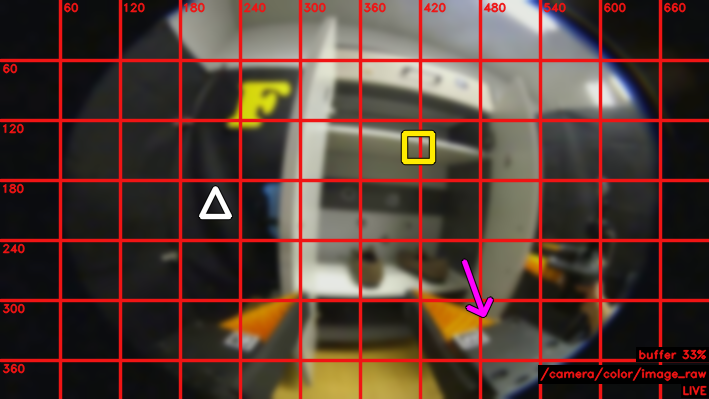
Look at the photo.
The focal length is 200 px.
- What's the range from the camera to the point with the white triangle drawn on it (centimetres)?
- ~74.0 centimetres
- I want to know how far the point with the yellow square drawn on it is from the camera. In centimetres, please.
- ~53.8 centimetres
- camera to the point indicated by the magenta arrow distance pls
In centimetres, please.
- ~38.0 centimetres
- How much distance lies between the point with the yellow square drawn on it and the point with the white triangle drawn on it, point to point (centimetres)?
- ~85.6 centimetres
